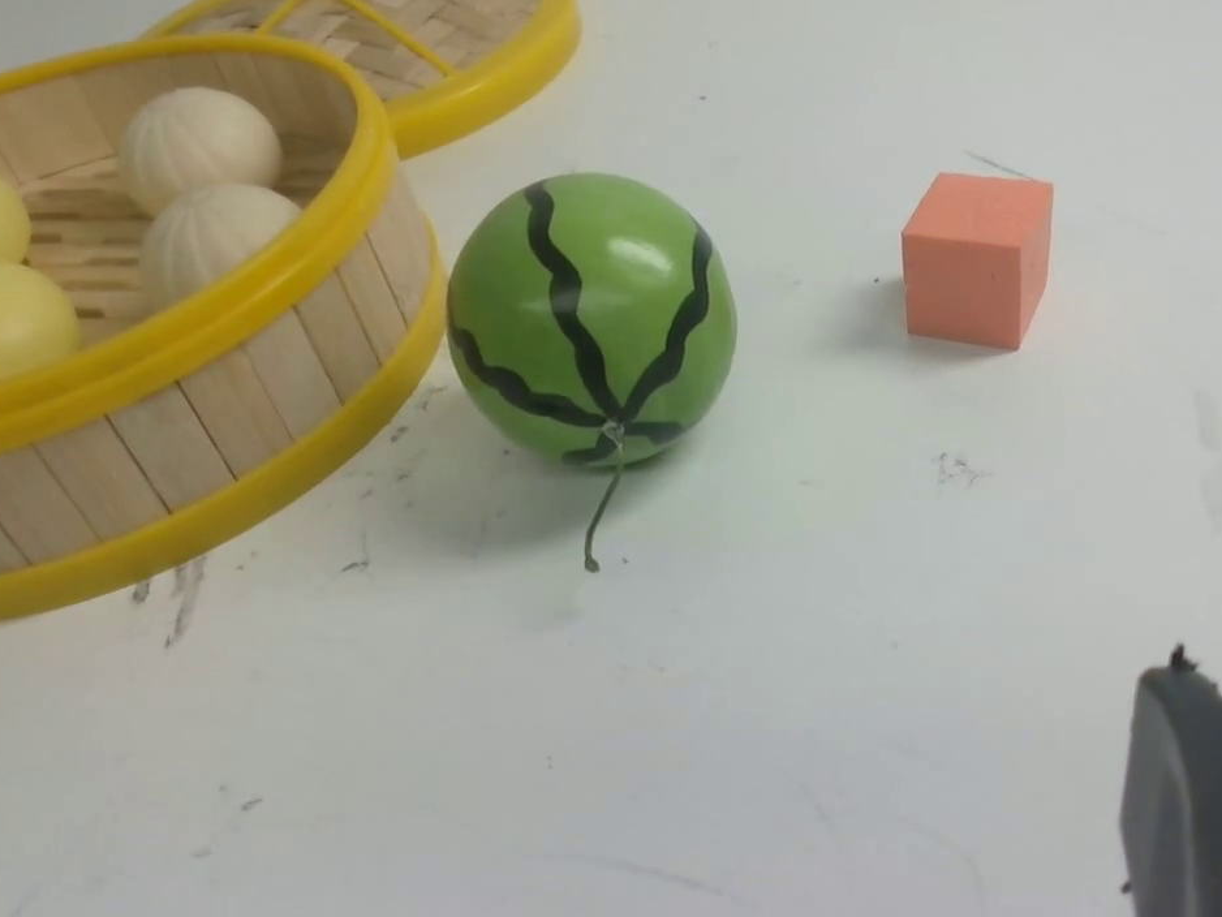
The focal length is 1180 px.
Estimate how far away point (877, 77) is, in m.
0.473
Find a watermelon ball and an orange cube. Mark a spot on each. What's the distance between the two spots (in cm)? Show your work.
Watermelon ball: at (590, 321), depth ≈ 27.6 cm
Orange cube: at (976, 259), depth ≈ 32.2 cm
Offset across the image ≈ 10.1 cm
Depth offset = 32.2 − 27.6 = 4.6 cm
Straight-line distance = √(offset across the image² + depth offset²) = √(10.1² + 4.6²) = 11.1 cm
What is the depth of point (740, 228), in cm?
40.6
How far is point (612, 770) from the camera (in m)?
0.253
